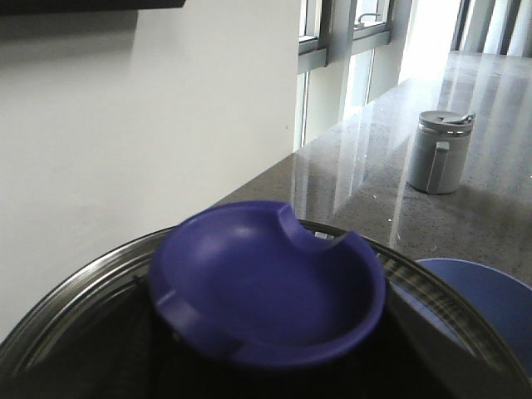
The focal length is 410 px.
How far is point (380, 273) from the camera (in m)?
0.107
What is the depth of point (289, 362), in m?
0.083
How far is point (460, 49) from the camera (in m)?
2.079
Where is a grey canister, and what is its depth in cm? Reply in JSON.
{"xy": [444, 130], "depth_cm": 64.8}
